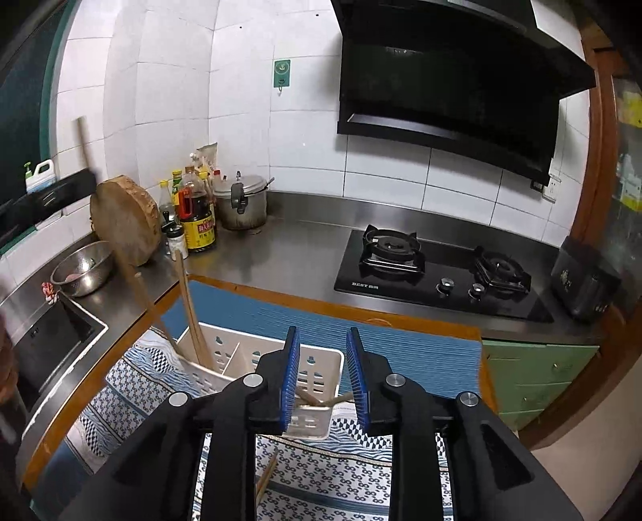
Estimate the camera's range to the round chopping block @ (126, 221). Its depth is about 58.4 centimeters.
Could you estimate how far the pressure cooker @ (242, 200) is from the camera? It's about 77.1 centimeters away.
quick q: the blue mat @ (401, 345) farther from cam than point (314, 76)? nope
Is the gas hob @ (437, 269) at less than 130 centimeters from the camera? yep
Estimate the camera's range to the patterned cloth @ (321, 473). The patterned cloth @ (321, 473) sits about 24.7 centimeters away.
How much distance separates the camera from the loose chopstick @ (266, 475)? Estimated at 23.8 centimeters.
